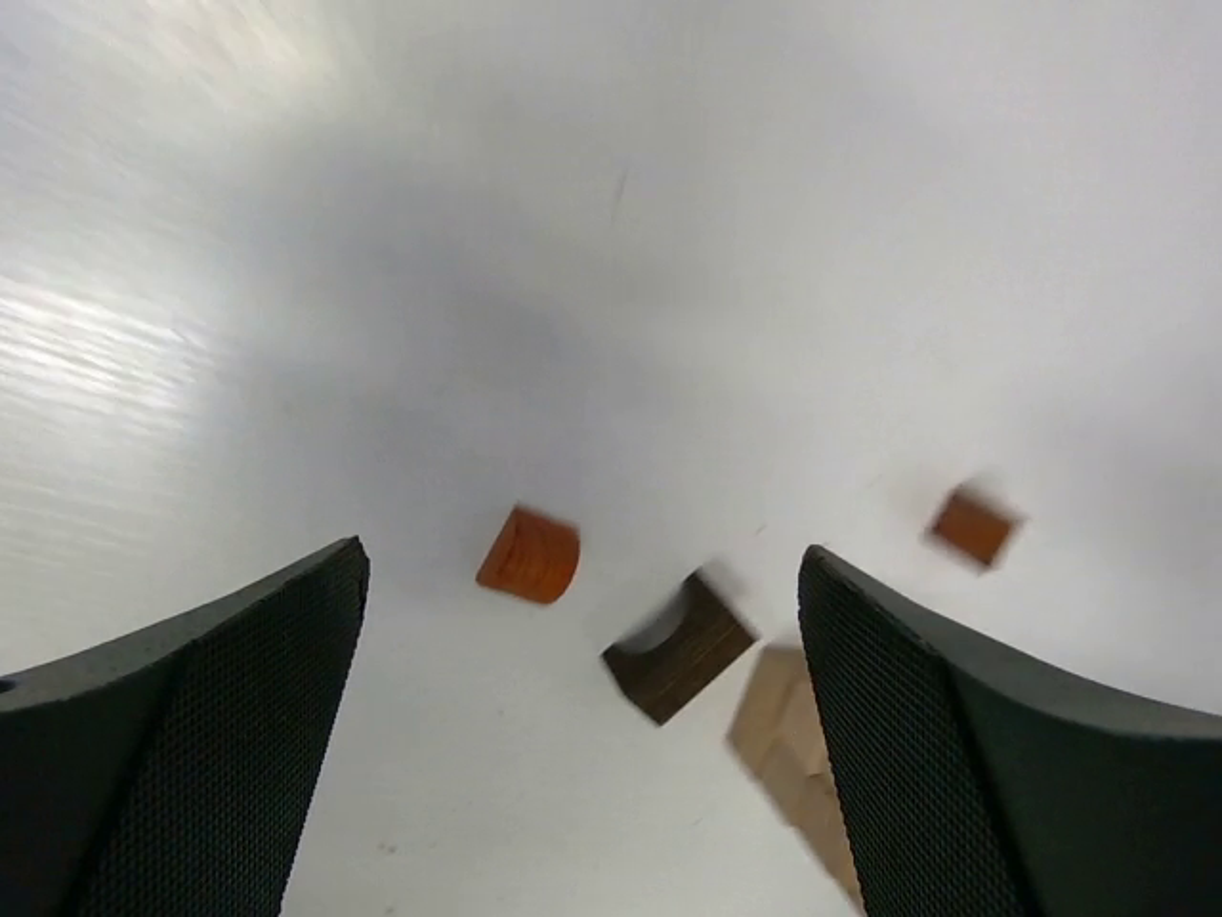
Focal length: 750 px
Seen from the wrist camera, is moving the small reddish rounded block near (529, 554) toward the reddish wedge a move to the right or to the left?
=> Right.
Compared with 20 mm, is the small reddish rounded block near (529, 554) narrower?
=> No.
Moving the dark brown block near (680, 644) horizontally to reach the reddish wedge: right or left?
=> Right.
Is the dark brown block near (680, 644) over 67 mm across?
=> No.
Does the reddish wedge have a width above 20 mm?
=> Yes.
